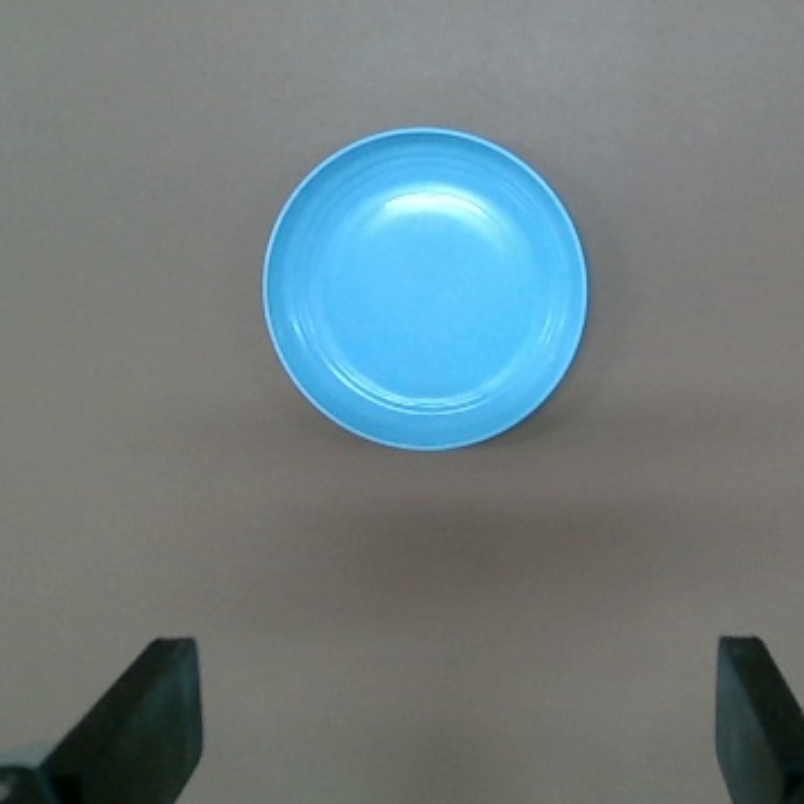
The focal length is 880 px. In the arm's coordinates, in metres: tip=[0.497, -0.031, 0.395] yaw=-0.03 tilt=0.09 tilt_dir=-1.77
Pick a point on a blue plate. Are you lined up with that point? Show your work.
Blue plate: at (426, 259)
Spot straight below the gripper: (510, 313)
Error right in the image ≈ -0.051 m
Error up in the image ≈ 0.034 m
Image right, in the arm's axes = (cos(yaw), sin(yaw)) = (cos(-0.03), sin(-0.03)) = (1.000, -0.030)
Image up, in the arm's axes = (-sin(yaw), cos(yaw)) = (0.030, 1.000)
Move = error right · image right + error up · image up = -0.051 · (1.000, -0.030) + 0.034 · (0.030, 1.000) = (-0.050, 0.036) m
Target = tip + move = (0.497, -0.031) + (-0.050, 0.036) = (0.447, 0.005) m
Distance to move = √((-0.050)² + 0.036²) = 0.062 m
Lined up (within 0.02 m)? 0.062 ≥ 0.02, so no
